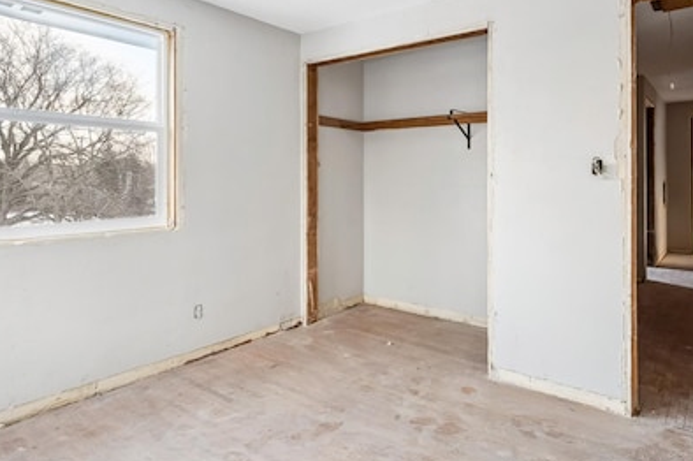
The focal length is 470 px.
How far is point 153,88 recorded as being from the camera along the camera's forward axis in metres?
3.26

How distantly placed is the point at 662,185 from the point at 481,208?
15.4 ft

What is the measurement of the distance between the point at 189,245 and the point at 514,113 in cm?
236

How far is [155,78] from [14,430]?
2125mm

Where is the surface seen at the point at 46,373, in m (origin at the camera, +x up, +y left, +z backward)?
(-0.76, 1.60, -2.89)

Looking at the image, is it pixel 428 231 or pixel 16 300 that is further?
pixel 428 231

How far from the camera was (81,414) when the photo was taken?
2848 mm

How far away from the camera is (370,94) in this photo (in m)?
4.61

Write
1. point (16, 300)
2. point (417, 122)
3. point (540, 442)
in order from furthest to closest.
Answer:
point (417, 122)
point (16, 300)
point (540, 442)

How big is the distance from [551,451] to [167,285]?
8.24 ft

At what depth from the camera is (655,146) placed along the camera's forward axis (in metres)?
6.25

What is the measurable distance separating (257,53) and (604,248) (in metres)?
2.87

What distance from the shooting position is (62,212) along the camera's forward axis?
9.71 ft

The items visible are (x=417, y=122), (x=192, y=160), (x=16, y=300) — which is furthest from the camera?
(x=417, y=122)

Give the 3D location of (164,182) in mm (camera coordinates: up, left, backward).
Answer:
(350, 1207, -3358)

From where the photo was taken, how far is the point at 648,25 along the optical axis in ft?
11.4

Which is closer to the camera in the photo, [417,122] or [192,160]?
[192,160]

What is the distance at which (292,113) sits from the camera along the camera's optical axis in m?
4.01

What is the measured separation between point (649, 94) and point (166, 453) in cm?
638

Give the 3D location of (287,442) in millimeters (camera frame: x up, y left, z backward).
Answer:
(-1000, 259, -2428)

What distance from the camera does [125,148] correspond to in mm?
3172

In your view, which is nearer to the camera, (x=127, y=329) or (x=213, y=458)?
(x=213, y=458)

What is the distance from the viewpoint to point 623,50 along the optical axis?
2.26 m
